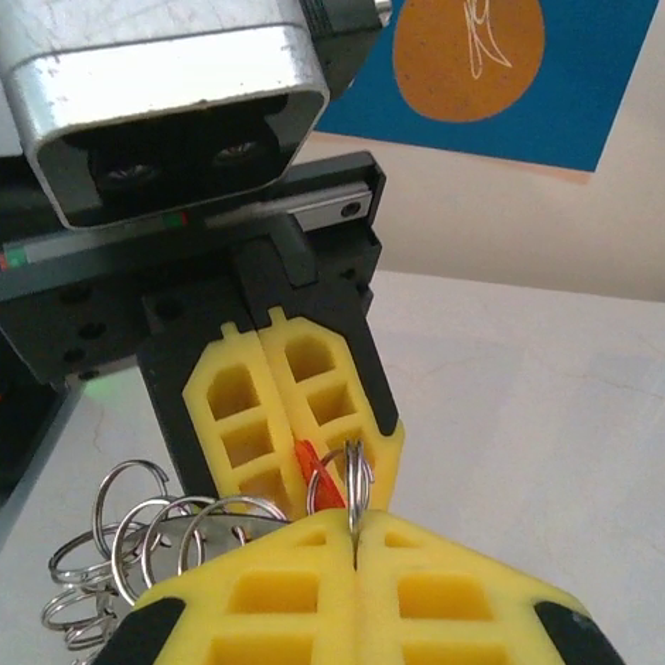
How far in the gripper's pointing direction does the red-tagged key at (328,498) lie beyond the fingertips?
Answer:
2.0 cm.
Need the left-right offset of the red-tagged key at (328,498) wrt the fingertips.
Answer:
Left: 0.6 cm.
